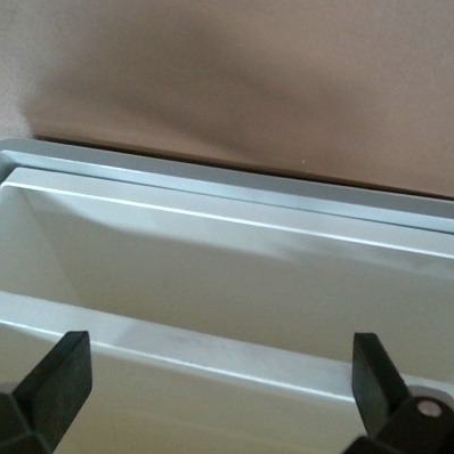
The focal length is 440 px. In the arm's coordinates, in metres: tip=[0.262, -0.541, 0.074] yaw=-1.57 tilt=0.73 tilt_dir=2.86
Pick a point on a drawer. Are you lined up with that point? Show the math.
Drawer: at (268, 256)
Going straight down, the gripper lands at: (221, 357)
Offset right in the picture ≈ 0.006 m
Offset up in the picture ≈ -0.014 m (as if seen from straight overhead; perspective puts the point's pixel above the landing spot)
Picture right, in the arm's axes = (cos(yaw), sin(yaw)) = (cos(-1.57), sin(-1.57)) = (0.001, -1.000)
Picture up, in the arm's axes = (-sin(yaw), cos(yaw)) = (1.000, 0.001)
Move = offset right × picture right + offset up × picture up = 0.006 × (0.001, -1.000) + (-0.014) × (1.000, 0.001) = (-0.014, -0.006) m
New position = tip + move = (0.262, -0.541) + (-0.014, -0.006) = (0.248, -0.547) m
Distance to move = √((-0.014)² + (-0.006)²) = 0.015 m
Lined up (within 0.02 m)? 0.015 < 0.02, so yes
